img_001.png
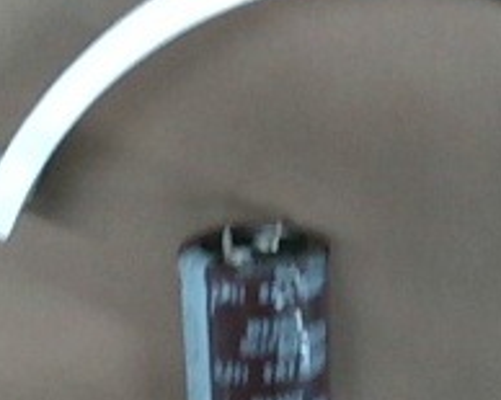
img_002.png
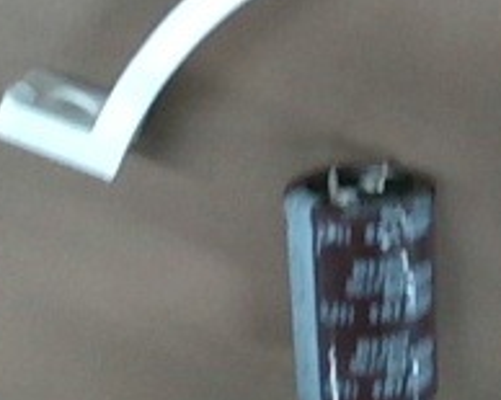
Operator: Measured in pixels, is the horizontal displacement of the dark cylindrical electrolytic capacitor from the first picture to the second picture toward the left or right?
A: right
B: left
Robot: A: right
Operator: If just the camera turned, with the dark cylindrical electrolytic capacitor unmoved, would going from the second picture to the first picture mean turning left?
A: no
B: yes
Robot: A: no
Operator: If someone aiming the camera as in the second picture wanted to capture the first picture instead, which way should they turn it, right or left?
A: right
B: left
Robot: A: right
